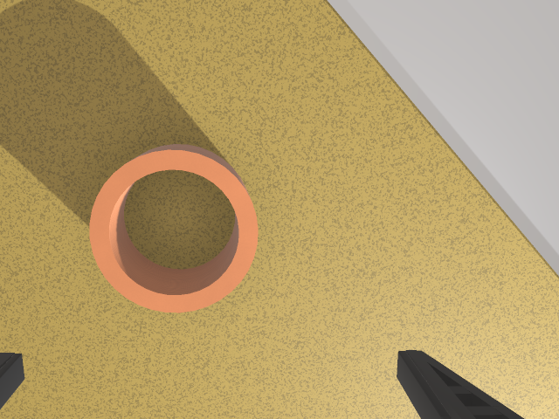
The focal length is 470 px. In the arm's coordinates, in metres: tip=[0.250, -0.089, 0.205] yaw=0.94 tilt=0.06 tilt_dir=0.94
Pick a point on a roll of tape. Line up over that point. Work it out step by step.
Roll of tape: pixel (152, 276)
Going straight down, the gripper lands at: (210, 214)
Error right in the image ≈ -0.038 m
Error up in the image ≈ -0.034 m
Image right, in the arm's axes = (cos(yaw), sin(yaw)) = (cos(0.94), sin(0.94)) = (0.590, 0.808)
Image up, in the arm's axes = (-sin(yaw), cos(yaw)) = (-0.808, 0.590)
Move = error right * image right + error up * image up = -0.038 * (0.590, 0.808) + (-0.034) * (-0.808, 0.590) = (0.005, -0.051) m
Goal = tip + move = (0.250, -0.089) + (0.005, -0.051) = (0.255, -0.140) m
Distance to move = sqrt(0.005^2 + (-0.051)^2) = 0.051 m
Lined up to begin with (within 0.02 m)? 0.051 >= 0.02, so no
